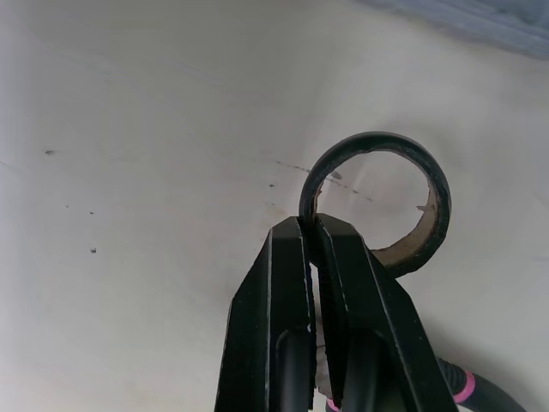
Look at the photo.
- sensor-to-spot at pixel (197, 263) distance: 128 mm
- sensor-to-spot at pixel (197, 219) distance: 121 mm
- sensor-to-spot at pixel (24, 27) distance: 95 mm
